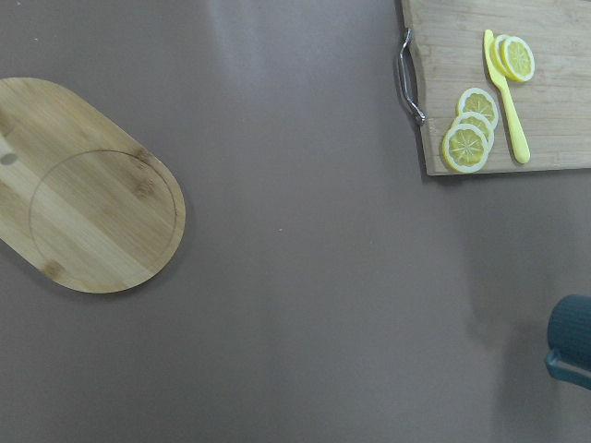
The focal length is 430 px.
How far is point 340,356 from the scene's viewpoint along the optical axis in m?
0.436

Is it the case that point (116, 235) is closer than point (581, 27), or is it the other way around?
point (116, 235)

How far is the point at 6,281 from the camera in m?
0.355

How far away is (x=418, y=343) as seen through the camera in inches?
18.34

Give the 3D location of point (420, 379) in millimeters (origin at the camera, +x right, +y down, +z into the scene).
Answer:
(134, 167, 461)

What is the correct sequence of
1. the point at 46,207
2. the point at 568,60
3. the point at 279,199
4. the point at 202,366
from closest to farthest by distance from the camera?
the point at 46,207 < the point at 202,366 < the point at 279,199 < the point at 568,60

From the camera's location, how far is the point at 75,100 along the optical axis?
0.385 metres

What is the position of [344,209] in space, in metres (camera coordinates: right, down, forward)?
(0.052, -0.016, 0.461)

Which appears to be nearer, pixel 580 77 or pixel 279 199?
pixel 279 199

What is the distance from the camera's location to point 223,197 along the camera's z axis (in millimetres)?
422

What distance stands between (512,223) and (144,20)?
0.472m

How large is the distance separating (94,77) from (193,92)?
90mm

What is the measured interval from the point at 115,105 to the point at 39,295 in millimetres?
182

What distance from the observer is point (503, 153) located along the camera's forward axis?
0.518 meters

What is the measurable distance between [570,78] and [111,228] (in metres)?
0.598

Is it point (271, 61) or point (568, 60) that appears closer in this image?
point (271, 61)

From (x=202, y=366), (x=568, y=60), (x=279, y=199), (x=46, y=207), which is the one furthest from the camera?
(x=568, y=60)

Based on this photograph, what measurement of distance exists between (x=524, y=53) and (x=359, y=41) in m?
0.218

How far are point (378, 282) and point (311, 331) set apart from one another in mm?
90

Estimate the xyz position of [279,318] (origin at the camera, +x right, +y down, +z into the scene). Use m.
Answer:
(-0.016, 0.093, 0.423)

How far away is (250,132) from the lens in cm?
43.9

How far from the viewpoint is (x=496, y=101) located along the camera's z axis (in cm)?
52.3

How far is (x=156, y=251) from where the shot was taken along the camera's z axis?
15.33 inches
